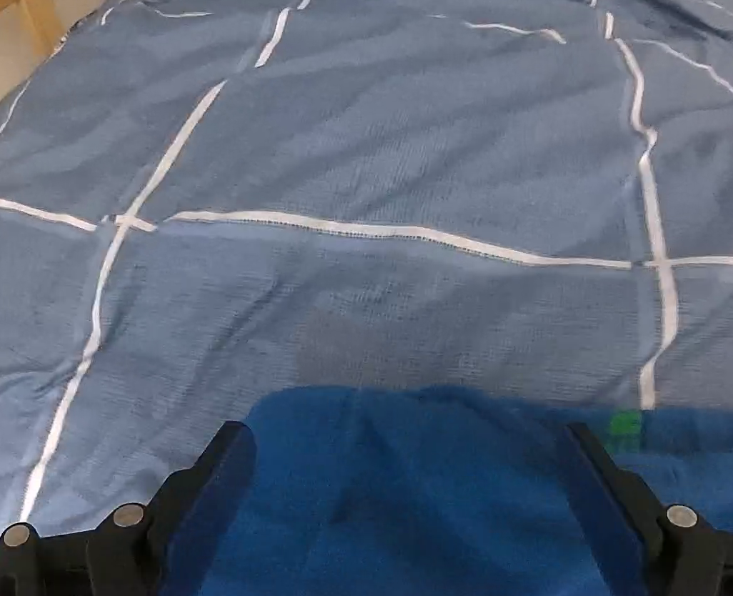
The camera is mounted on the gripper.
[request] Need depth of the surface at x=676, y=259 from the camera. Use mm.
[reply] 201 mm
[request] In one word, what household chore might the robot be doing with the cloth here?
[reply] Folding
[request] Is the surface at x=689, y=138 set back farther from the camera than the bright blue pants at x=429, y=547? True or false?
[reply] True
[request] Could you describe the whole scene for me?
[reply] A wrist camera looks down at a wrinkled bedspread with a pattern of crossing lines. A plain piece of fabric lies on it at the bottom of the view, with a little coloured patch near its top edge on the right. Two dark gripper fingers reach in from the lower corners.
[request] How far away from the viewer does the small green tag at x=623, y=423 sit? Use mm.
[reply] 167 mm
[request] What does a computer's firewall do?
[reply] Blocks unwanted network traffic
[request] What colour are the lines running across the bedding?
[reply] The lines are white.
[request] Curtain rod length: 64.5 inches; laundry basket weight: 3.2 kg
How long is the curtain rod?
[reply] The curtain rod is 64.5 inches long.
